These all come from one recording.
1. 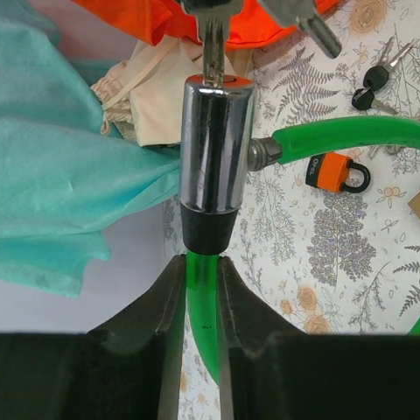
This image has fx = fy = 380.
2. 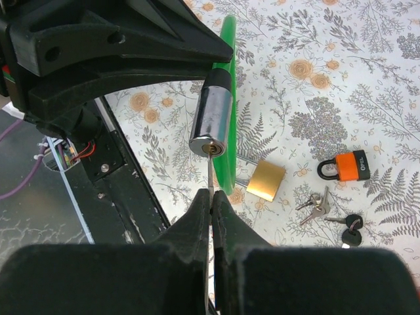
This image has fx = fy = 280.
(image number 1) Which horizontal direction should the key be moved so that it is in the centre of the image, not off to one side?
Left.
